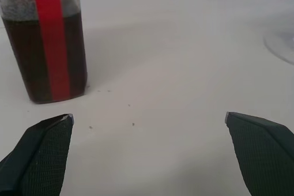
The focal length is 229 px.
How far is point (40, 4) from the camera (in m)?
0.119
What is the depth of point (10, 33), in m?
0.127
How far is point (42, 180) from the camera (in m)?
0.069
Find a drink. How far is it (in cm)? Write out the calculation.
Position in the image: (26, 59)
Edge pixels: (7, 33), (81, 26)
Apparent span = sqrt((81 - 7)**2 + (33 - 26)**2) = 74 px
Actual span ~ 4.2 cm
Distance from the camera = focal length * actual span / apparent span = 229 * 4.2 / 74 = 13.0 cm
